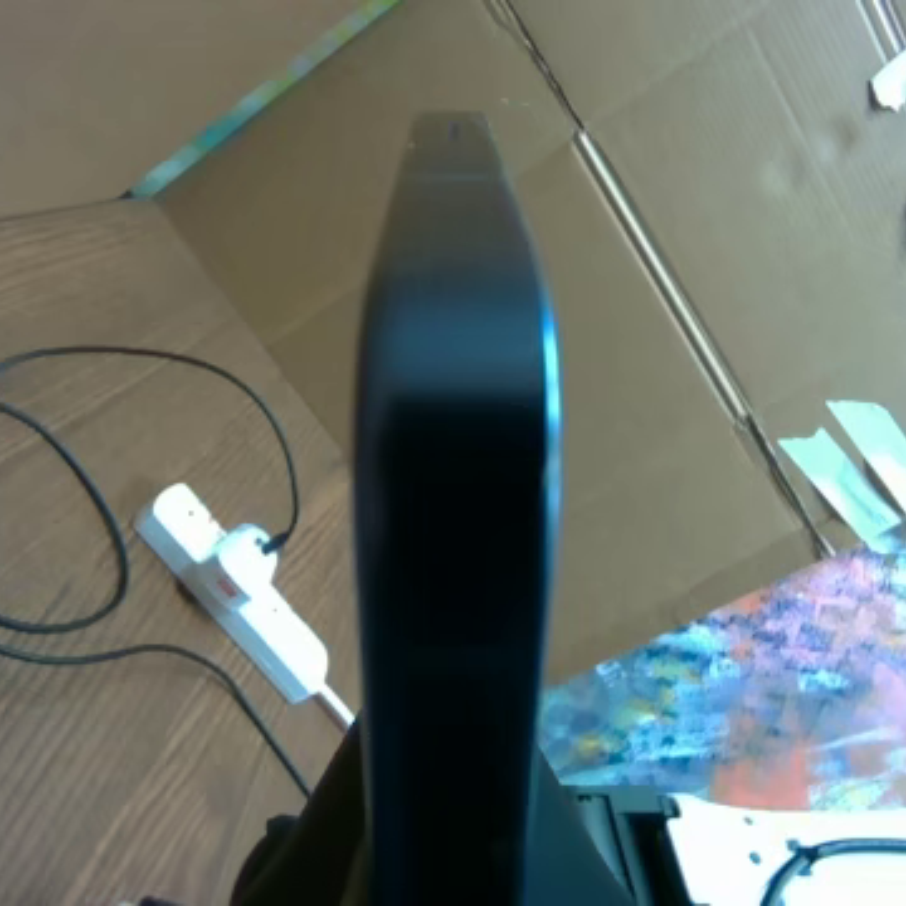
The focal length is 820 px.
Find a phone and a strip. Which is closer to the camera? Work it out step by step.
Phone: pixel (459, 479), depth ~ 4.8 cm
Strip: pixel (280, 643), depth ~ 66.8 cm
Comparison: 4.8 < 66.8
Closer to the camera: phone
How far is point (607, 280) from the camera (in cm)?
92.6
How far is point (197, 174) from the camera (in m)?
0.933
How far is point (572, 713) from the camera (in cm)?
116.3
